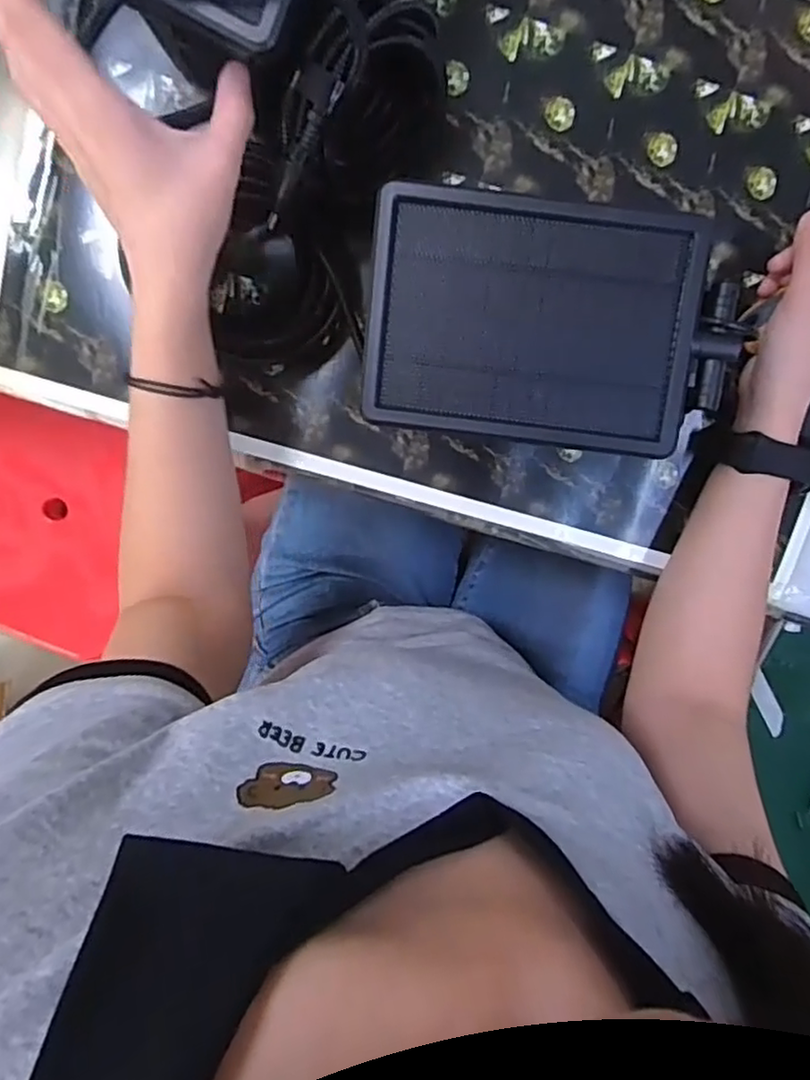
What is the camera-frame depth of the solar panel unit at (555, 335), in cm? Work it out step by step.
Edges: (371, 301), (741, 345)
True size parallel to the image plane ≈ 18.8 cm
Size in pixels = √((741 - 371)² + (345 - 301)²) = 373 px
Focal length ≈ 650 px
Distance = focal length · true size / size in pixels = 650 · 18.8 / 373 = 32.8 cm
